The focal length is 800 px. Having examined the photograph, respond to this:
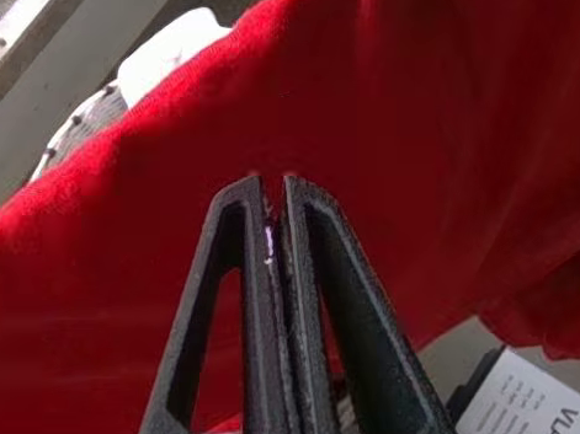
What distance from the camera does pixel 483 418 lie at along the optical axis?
27.60 inches

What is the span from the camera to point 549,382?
71.0cm

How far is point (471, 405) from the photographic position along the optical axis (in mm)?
709

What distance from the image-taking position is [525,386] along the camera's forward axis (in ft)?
2.320

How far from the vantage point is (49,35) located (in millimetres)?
878
